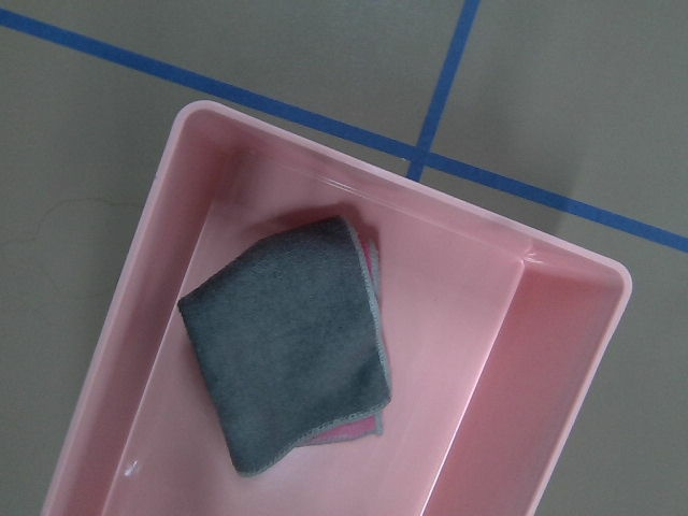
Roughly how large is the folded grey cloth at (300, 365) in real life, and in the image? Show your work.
Actual span ~ 14.2 cm
Edges: (257, 242), (324, 432)
Span in the image = sqrt((324 - 257)**2 + (432 - 242)**2) = 201 px
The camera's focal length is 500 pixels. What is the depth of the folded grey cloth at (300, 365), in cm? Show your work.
Distance = focal length * actual span / span in the image = 500 * 14.2 / 201 = 35.3 cm
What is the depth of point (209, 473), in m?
0.361
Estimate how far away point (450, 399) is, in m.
0.367
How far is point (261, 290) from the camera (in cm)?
31.4
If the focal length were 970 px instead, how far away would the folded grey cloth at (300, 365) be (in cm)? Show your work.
Distance = focal length * actual span / span in the image = 970 * 14.2 / 201 = 68.5 cm
